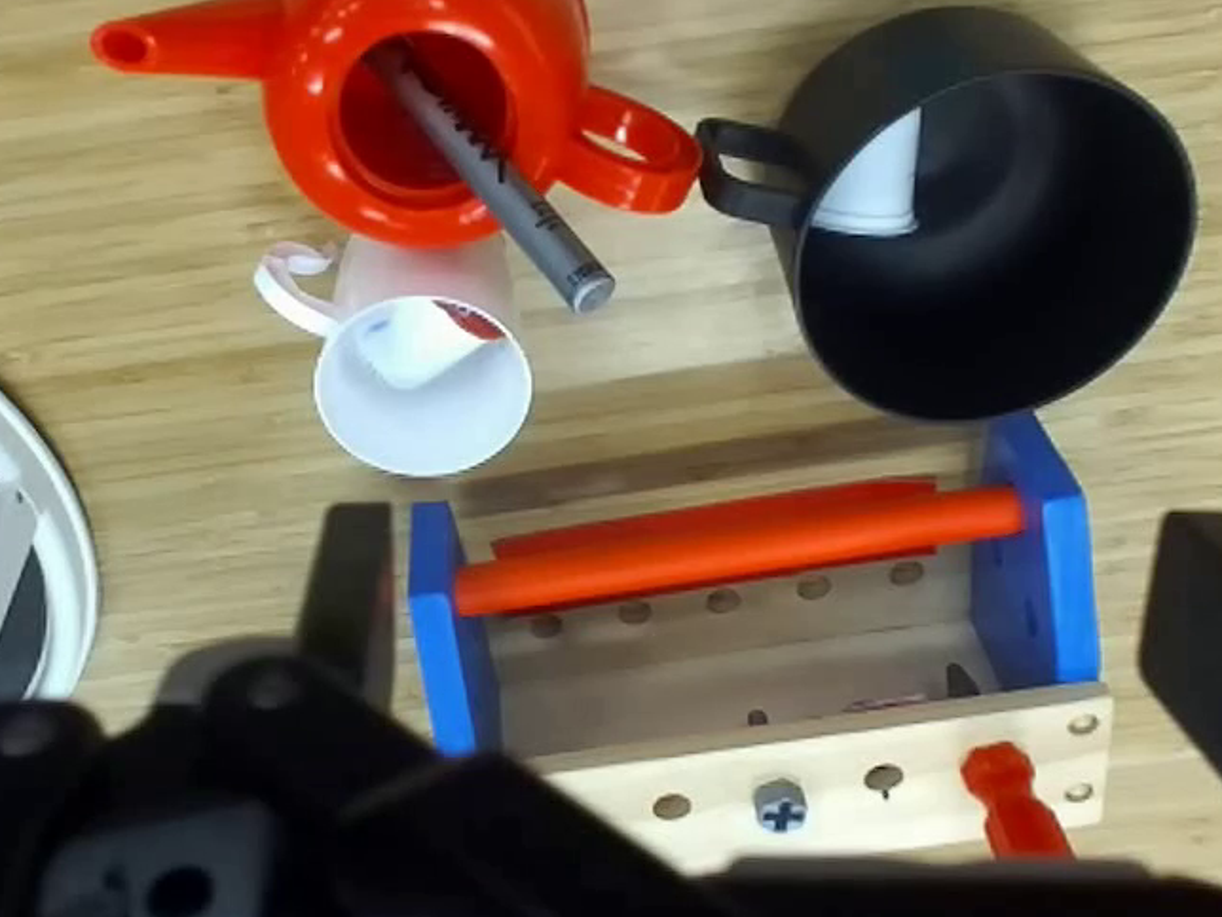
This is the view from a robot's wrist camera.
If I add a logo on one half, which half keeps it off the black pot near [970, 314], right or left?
left
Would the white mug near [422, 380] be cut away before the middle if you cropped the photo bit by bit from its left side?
yes
